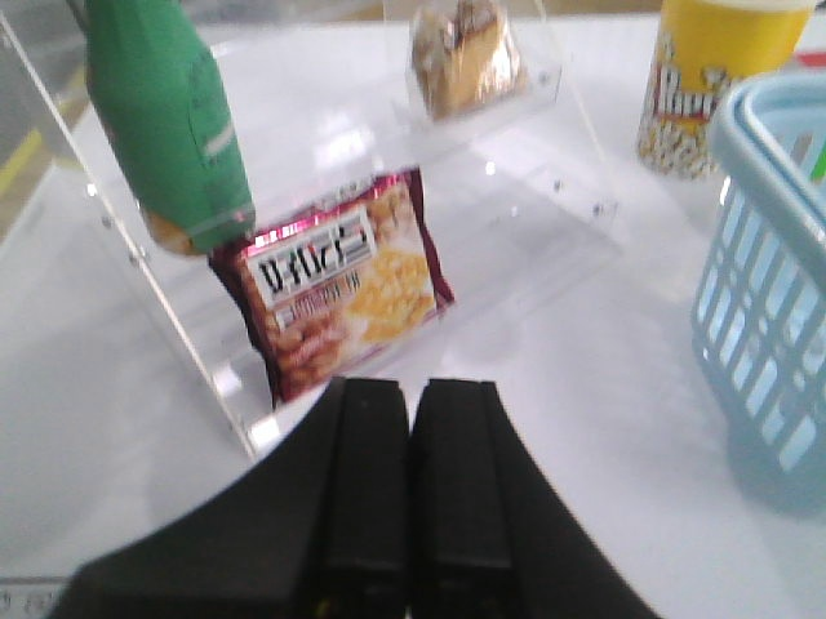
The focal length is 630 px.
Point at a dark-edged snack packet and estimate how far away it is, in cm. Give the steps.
Pixel: (337, 280)
Endpoints: (246, 327), (430, 238)
Span in pixels = √((430 − 246)² + (327 − 238)²) = 204 px
True span ≈ 13.6 cm
Distance = focal length × true span / span in pixels = 630 × 13.6 / 204 = 42.0 cm
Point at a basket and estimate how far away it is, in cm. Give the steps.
Pixel: (758, 315)
Endpoints: (758, 78), (758, 458)
Span in pixels = 458 − 78 = 380 px
True span ≈ 22.4 cm
Distance = focal length × true span / span in pixels = 630 × 22.4 / 380 = 37.1 cm
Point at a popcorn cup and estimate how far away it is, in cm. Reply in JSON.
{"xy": [715, 44], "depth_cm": 49.0}
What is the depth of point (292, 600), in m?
0.061
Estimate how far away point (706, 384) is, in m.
0.436
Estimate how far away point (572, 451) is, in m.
0.403
